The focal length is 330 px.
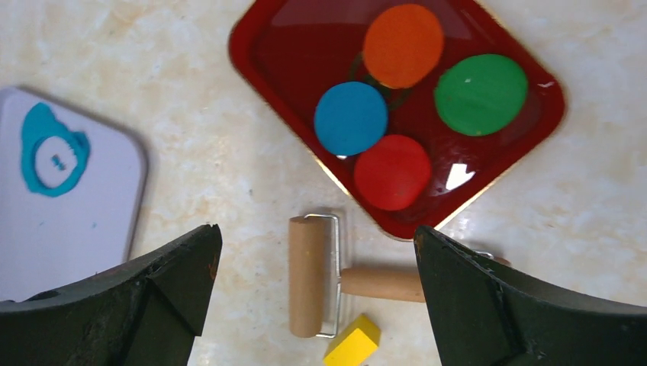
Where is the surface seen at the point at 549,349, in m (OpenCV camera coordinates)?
(0.042, 0.031, 0.061)

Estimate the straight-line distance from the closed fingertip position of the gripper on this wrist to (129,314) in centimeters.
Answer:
8.3

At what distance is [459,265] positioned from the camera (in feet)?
0.327

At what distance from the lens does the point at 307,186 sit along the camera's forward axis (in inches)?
11.98

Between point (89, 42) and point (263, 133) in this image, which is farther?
point (89, 42)

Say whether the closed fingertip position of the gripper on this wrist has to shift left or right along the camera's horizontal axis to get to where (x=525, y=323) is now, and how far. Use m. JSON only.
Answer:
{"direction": "right", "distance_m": 0.046}

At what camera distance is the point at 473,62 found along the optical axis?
0.814ft

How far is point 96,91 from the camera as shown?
0.352 meters

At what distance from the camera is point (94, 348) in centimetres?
6.7

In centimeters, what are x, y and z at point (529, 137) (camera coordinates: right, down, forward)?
(15.5, -3.6, 24.6)

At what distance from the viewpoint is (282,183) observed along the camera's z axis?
1.019ft

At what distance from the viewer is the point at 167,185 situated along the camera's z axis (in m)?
0.344

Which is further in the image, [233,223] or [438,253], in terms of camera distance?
[233,223]

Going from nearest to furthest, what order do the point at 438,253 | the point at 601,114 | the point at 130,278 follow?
the point at 130,278 → the point at 438,253 → the point at 601,114

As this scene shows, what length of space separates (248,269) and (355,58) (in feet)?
0.736

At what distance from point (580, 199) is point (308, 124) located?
0.224 metres

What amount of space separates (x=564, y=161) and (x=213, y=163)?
0.304 metres

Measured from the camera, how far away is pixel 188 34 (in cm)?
31.6

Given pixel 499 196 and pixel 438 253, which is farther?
pixel 499 196

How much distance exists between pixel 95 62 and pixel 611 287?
0.519 metres

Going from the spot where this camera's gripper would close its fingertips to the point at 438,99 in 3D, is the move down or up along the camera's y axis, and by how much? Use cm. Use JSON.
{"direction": "up", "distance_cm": 8.8}

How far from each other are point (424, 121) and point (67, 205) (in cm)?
40.3

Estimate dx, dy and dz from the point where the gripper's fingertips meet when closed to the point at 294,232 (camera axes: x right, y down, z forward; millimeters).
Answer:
(-21, 20, 135)

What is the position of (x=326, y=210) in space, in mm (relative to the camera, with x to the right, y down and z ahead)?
(2, 23, 303)

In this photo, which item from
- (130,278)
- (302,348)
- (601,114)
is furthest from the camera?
(302,348)

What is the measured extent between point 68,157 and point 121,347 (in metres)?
0.387

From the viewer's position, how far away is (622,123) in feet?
0.776
